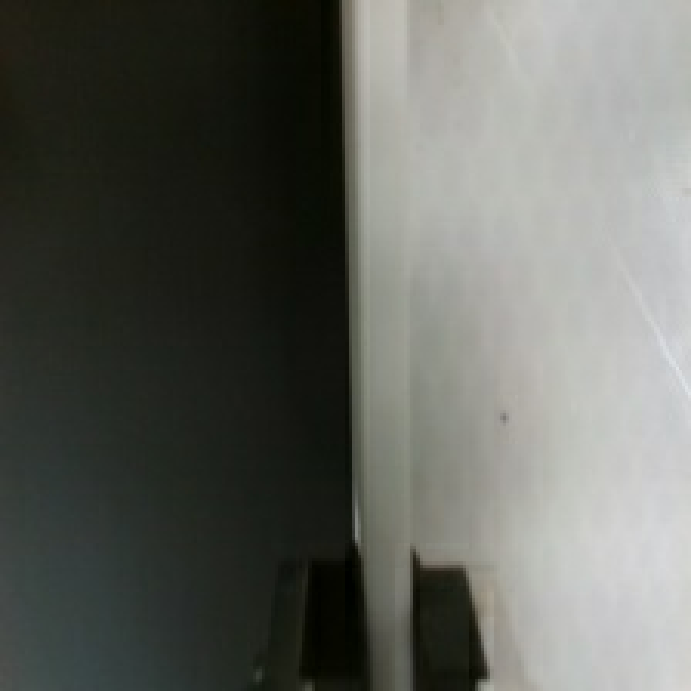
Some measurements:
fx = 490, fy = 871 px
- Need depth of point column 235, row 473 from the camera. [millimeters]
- ~137 mm.
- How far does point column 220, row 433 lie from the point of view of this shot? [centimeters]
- ~13.5 cm.
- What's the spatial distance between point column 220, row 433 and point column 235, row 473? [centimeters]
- ~0.8 cm.
